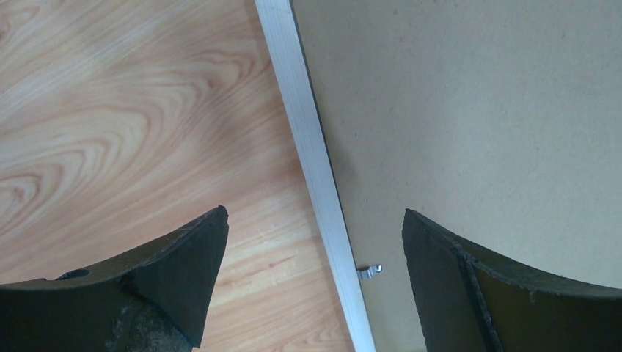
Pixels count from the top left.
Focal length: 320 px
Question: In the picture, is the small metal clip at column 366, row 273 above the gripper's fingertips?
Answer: No.

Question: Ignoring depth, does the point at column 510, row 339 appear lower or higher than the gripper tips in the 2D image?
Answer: Lower.

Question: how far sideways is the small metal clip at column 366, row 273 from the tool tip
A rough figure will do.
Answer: 4 cm right.

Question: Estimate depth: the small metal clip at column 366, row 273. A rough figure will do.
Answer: Approximately 22 cm.

